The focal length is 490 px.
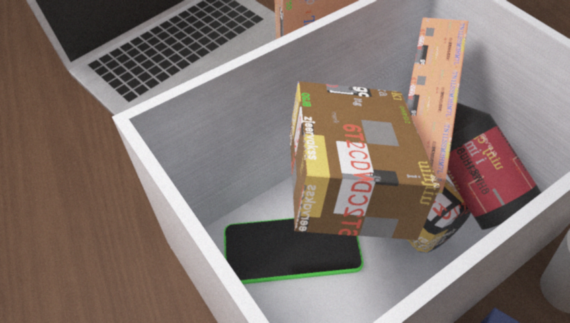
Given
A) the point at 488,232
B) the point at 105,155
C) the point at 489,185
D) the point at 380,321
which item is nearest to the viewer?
the point at 380,321

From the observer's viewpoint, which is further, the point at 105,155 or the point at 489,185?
the point at 105,155

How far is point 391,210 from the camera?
1.154 feet

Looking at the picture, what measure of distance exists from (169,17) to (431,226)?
0.553 meters

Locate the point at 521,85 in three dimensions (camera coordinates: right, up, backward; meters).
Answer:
(0.245, 0.079, -0.505)

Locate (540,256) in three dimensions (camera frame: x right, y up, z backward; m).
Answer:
(0.292, -0.109, -0.558)

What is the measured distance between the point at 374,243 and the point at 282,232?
10.8cm

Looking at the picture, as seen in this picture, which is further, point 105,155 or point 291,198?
point 105,155

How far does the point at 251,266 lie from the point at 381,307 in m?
0.147

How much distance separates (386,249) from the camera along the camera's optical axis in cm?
56.2

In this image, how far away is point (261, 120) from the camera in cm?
50.8

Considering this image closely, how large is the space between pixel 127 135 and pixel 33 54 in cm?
50.2

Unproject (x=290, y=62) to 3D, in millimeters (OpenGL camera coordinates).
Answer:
(5, 95, -472)

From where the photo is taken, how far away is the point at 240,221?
1.929ft

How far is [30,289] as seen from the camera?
54.4 centimetres

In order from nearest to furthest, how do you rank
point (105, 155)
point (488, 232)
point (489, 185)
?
1. point (489, 185)
2. point (488, 232)
3. point (105, 155)

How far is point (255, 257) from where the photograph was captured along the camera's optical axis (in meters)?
0.550

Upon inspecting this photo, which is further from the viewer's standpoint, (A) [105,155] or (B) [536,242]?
(A) [105,155]

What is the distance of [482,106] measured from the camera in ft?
1.857

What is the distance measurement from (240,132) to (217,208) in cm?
11.4

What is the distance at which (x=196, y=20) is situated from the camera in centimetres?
80.3

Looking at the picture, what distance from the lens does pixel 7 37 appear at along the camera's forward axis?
2.643 feet

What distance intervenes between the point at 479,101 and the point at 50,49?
2.133 feet
